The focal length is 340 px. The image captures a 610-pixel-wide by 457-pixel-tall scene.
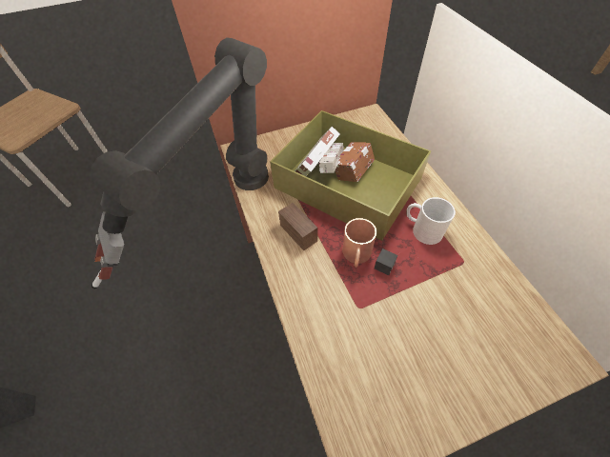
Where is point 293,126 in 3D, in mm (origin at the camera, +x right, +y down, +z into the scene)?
(-47, -403, 1321)

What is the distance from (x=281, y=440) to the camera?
1.326 meters

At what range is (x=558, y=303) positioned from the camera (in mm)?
1065

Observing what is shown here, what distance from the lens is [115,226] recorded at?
0.735 m

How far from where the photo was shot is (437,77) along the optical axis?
127.0cm

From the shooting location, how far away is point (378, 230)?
970mm

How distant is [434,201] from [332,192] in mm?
290

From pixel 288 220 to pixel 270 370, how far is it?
2.737 feet

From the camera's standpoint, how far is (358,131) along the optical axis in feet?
3.746

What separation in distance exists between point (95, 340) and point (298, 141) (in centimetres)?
134.5

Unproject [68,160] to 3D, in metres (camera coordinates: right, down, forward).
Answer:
(-1.632, -0.470, 2.314)

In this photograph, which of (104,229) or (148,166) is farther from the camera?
(104,229)

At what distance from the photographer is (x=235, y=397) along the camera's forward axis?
142.0cm

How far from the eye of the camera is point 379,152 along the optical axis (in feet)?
3.789

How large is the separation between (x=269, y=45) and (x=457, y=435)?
1.173 metres

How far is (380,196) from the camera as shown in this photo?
109.1 centimetres

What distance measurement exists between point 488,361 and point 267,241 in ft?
2.133

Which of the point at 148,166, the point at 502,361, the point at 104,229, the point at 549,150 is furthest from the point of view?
the point at 549,150

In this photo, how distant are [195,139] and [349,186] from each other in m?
1.651

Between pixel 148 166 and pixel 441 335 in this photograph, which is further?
pixel 441 335

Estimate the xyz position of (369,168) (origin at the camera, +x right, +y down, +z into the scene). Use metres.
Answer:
(0.223, -0.207, 1.165)

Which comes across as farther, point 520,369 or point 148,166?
point 520,369

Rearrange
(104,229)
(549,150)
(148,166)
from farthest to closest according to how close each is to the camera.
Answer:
(549,150)
(104,229)
(148,166)
